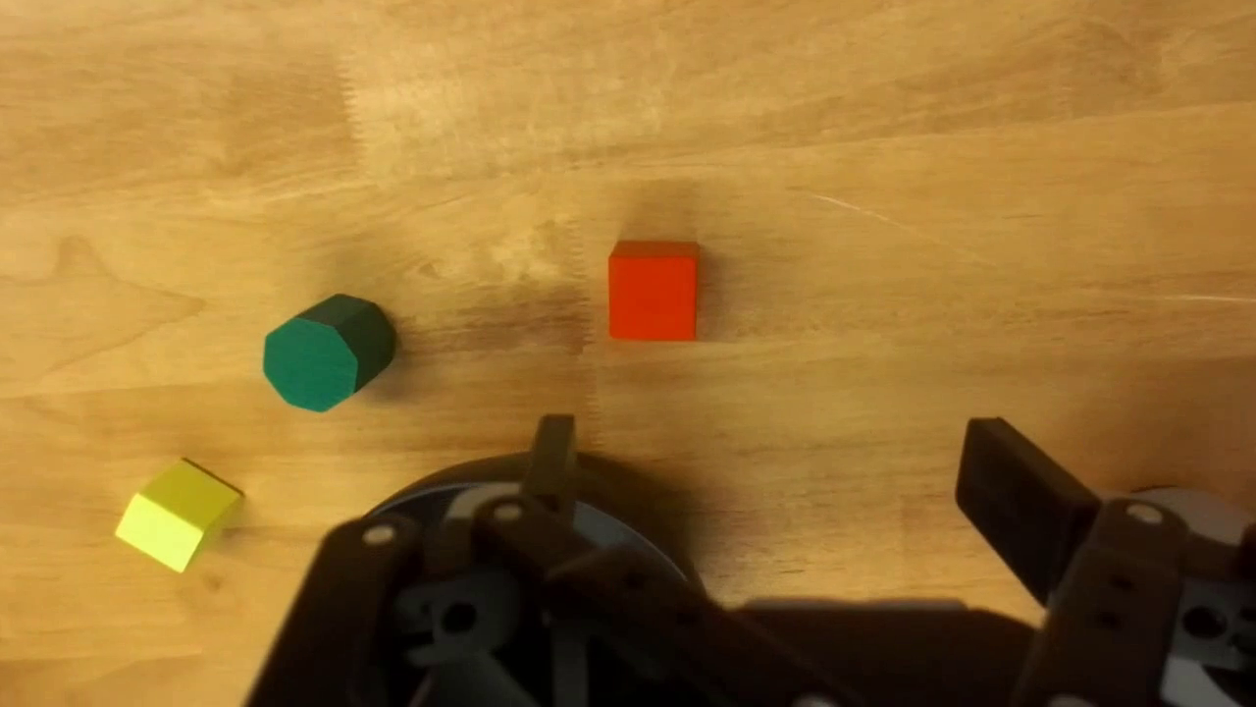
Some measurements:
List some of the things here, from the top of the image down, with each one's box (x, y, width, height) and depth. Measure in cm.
1. red cube: [608, 242, 91, 99], 26.4 cm
2. green octagonal block: [263, 294, 132, 117], 27.7 cm
3. yellow block: [116, 460, 126, 112], 32.2 cm

